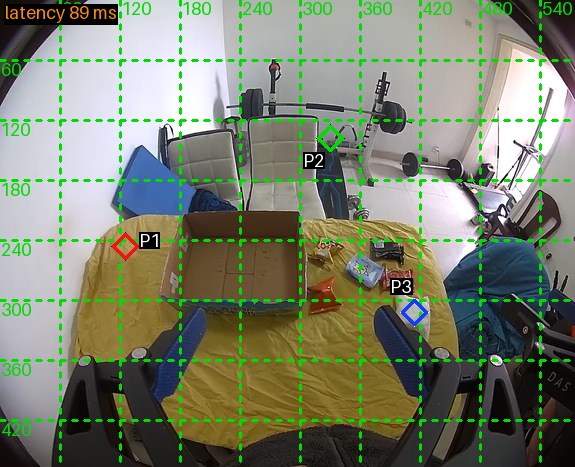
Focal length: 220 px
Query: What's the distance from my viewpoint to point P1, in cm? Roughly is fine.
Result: 61 centimeters
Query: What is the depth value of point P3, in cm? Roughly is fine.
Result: 48 centimeters
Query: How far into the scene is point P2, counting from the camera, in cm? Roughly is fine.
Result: 216 centimeters
